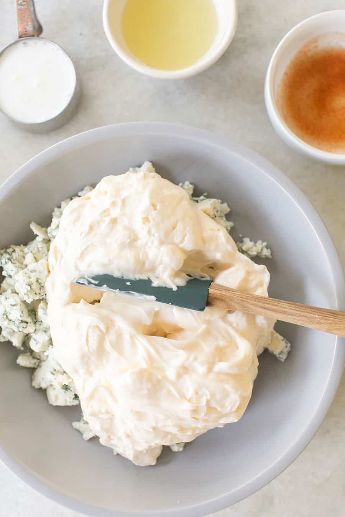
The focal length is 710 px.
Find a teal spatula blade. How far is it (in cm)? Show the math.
Pixel: (145, 288)
Endpoints: (74, 280), (206, 297)
Size in pixels = √((206 − 74)² + (297 − 280)²) = 133 px
Actual size ≈ 8.4 cm
Distance = focal length × actual size ÷ size in pixels = 710 × 8.4 ÷ 133 = 44.8 cm
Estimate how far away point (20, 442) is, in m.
0.50
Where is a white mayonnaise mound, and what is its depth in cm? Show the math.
Pixel: (147, 338)
Endpoints: (122, 174), (176, 441)
Size in pixels = √((176 − 122)² + (441 − 174)²) = 272 px
Actual size ≈ 17.5 cm
Distance = focal length × actual size ÷ size in pixels = 710 × 17.5 ÷ 272 = 45.7 cm
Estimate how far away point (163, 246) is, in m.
0.45
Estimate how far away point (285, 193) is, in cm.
49.0
